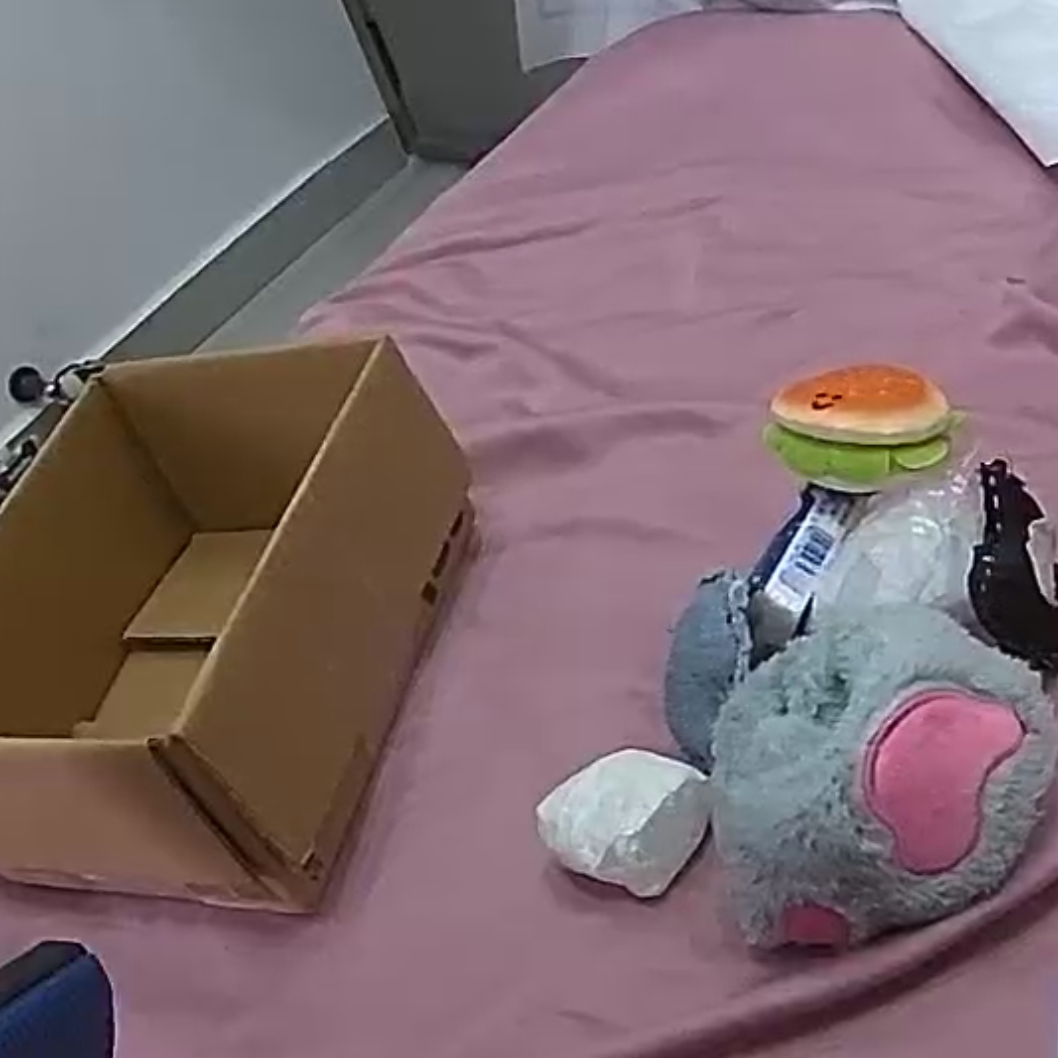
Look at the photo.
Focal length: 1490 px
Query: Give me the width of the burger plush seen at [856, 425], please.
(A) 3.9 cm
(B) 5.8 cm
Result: (B) 5.8 cm
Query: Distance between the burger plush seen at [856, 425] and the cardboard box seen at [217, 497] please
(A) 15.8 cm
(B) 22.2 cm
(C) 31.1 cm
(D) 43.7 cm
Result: (C) 31.1 cm
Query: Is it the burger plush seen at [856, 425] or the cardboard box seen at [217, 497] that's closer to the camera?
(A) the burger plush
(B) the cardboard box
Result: (A) the burger plush
